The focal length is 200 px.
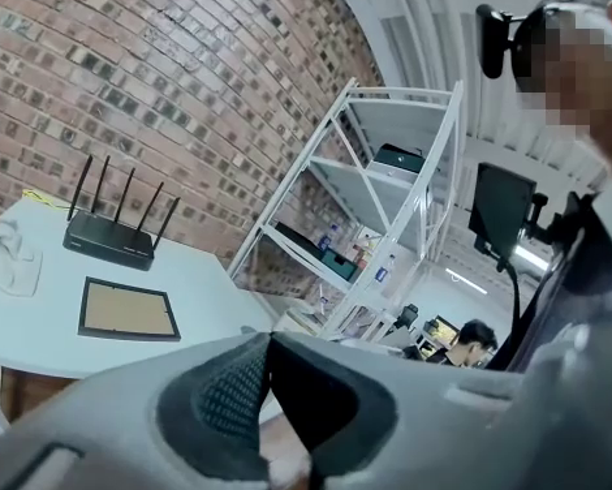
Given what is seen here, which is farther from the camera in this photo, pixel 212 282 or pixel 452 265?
pixel 452 265

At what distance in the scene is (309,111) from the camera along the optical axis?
91.1cm

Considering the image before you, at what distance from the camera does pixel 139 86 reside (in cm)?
38.6

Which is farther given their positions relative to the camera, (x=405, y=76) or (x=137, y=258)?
(x=405, y=76)

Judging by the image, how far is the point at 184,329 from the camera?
0.381 metres

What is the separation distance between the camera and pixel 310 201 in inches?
48.75

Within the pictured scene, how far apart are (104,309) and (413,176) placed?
3.353 feet

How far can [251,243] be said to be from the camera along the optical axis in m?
0.980

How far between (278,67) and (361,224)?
1.364m

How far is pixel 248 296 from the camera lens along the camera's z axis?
1.100 m

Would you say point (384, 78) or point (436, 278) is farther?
point (436, 278)

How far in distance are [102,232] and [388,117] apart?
1349 mm

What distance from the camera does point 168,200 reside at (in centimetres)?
64.4

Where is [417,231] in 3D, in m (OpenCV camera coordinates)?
(0.600, -0.069, 1.018)

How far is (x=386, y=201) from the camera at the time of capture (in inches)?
36.32

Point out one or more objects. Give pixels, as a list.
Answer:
- cloth (7,256)

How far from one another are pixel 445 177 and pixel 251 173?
1.168 m

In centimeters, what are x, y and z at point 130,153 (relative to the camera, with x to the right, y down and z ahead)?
(-58.7, -31.8, 47.0)
